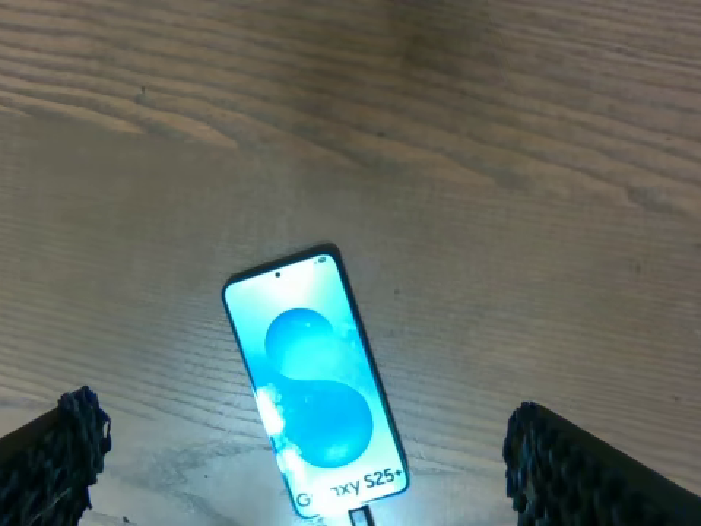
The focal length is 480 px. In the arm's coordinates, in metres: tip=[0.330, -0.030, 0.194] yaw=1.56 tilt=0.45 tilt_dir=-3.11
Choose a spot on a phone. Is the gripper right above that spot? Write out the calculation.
Phone: at (295, 322)
Where the gripper would land: (309, 315)
Gap right in the image ~ -0.008 m
Gap up in the image ~ -0.004 m
Image right, in the arm's axes = (cos(yaw), sin(yaw)) = (cos(1.56), sin(1.56)) = (0.011, 1.000)
Image up, in the arm's axes = (-sin(yaw), cos(yaw)) = (-1.000, 0.011)
Move = gap right * image right + gap up * image up = -0.008 * (0.011, 1.000) + (-0.004) * (-1.000, 0.011) = (0.004, -0.008) m
Goal = tip + move = (0.330, -0.030) + (0.004, -0.008) = (0.334, -0.038) m
Distance to move = sqrt(0.004**2 + (-0.008)**2) = 0.009 m
Lined up (within 0.02 m)? 0.009 < 0.02, so yes
